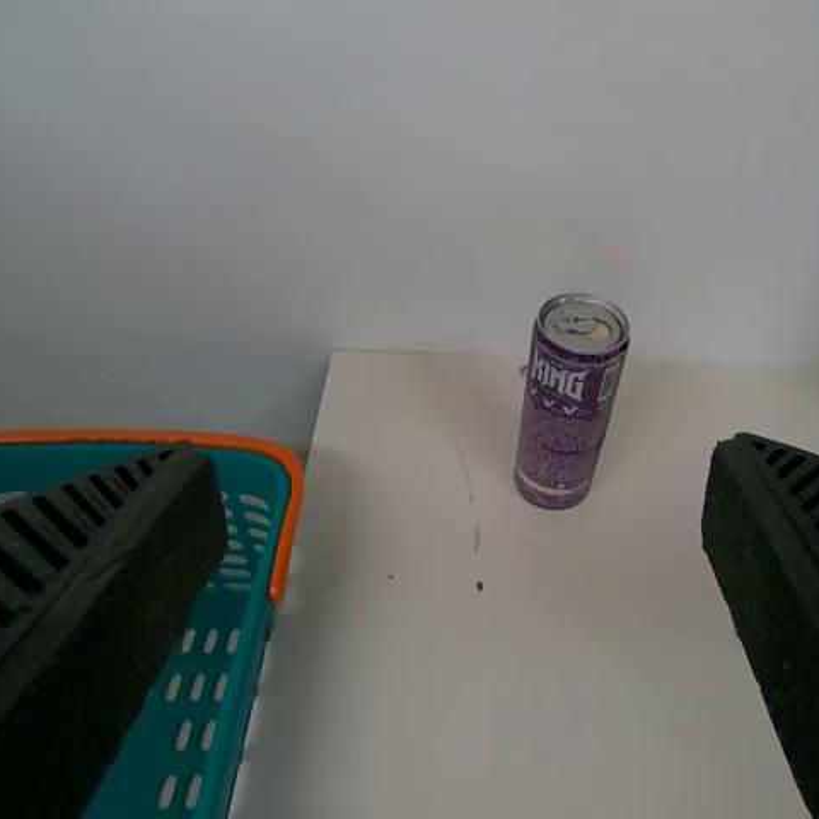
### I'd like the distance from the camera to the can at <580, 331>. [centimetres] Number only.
38.6

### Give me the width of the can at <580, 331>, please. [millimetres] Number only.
55

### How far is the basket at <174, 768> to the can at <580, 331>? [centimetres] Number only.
41.9

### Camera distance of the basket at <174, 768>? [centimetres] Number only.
46.8

